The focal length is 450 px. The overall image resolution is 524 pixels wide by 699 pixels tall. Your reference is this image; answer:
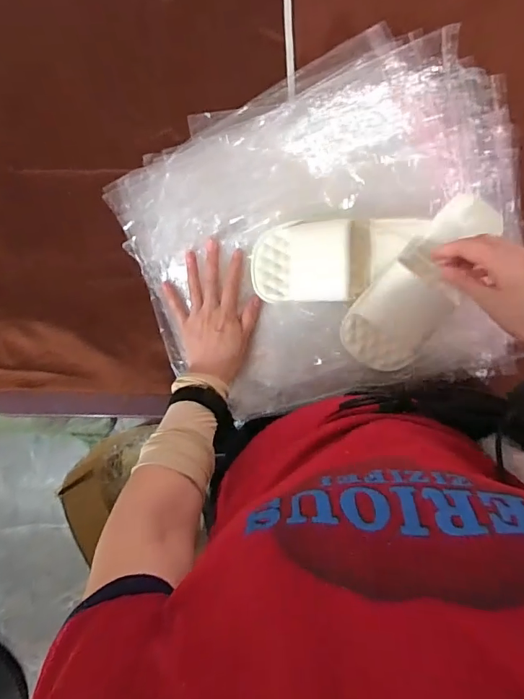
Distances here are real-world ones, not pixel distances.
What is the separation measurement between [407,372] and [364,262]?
0.144 m

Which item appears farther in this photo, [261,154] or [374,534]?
[261,154]

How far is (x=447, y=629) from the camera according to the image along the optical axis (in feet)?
0.737

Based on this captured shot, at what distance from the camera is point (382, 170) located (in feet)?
1.749

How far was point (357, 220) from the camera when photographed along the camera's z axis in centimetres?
54.8

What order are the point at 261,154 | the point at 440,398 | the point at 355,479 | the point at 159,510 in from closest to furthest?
1. the point at 355,479
2. the point at 159,510
3. the point at 440,398
4. the point at 261,154

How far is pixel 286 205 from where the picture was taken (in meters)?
0.570

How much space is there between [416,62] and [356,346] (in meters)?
0.324

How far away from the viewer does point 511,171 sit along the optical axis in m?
0.521

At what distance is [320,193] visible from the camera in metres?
0.560

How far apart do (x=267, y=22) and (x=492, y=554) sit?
63.4 cm

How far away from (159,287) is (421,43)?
41.2cm

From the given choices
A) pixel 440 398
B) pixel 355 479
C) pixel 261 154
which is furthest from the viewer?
pixel 261 154

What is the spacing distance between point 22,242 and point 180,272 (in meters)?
0.261

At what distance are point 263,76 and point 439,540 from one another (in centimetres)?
57.8

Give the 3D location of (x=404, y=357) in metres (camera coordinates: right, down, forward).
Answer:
(0.171, 0.009, 0.544)

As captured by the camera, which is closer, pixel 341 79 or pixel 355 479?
pixel 355 479

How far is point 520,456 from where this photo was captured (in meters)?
0.459

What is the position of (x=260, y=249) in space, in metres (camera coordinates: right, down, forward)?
(-0.001, -0.122, 0.555)

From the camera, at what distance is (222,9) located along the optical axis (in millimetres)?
568

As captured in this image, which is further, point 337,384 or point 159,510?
point 337,384

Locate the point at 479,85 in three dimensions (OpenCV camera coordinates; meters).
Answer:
(0.264, -0.321, 0.551)

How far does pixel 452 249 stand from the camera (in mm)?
450
